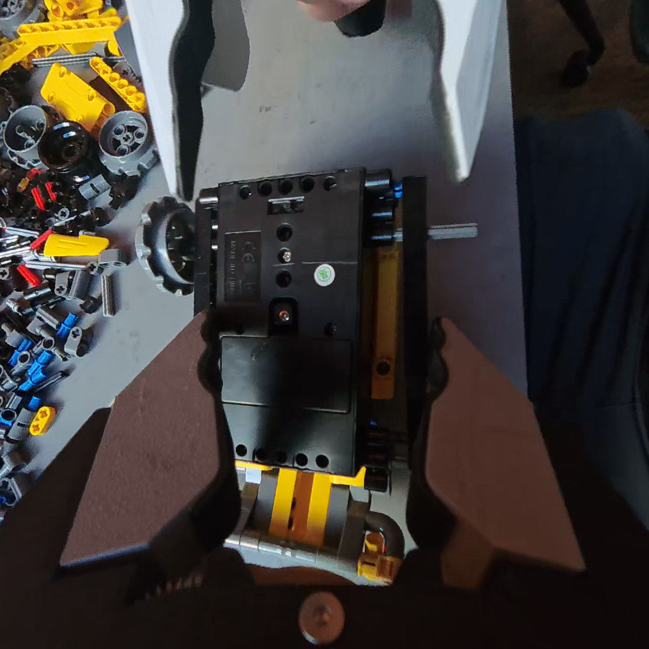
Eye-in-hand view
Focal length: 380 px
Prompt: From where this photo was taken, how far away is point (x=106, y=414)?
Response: Its depth is about 3.4 in.

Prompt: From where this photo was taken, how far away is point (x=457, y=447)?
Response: Its depth is about 3.0 in.

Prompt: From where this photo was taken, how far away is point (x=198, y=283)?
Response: Its depth is about 5.9 in.

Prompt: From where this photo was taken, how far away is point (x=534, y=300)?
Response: Its depth is about 11.1 in.

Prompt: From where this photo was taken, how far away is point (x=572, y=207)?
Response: Its depth is about 11.2 in.

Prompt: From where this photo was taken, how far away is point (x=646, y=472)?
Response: Its depth is about 9.1 in.

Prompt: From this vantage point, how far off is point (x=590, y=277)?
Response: 10.7 in from the camera.

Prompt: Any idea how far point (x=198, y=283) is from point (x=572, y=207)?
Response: I'd say 10.8 in.

